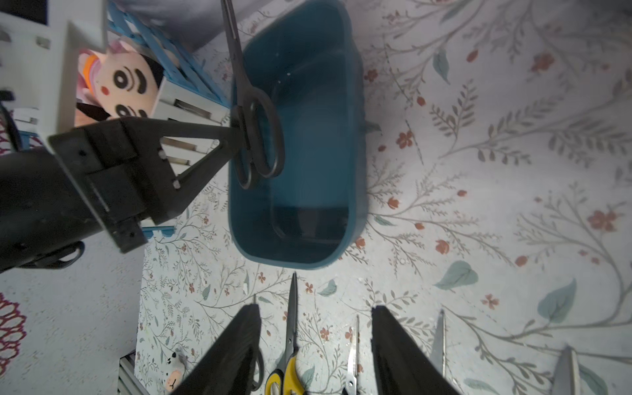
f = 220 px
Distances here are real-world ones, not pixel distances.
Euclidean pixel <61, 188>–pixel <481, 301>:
29.9 centimetres
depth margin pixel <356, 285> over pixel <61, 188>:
11.6 centimetres
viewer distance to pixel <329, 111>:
27.6 centimetres
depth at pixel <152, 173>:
13.8 centimetres
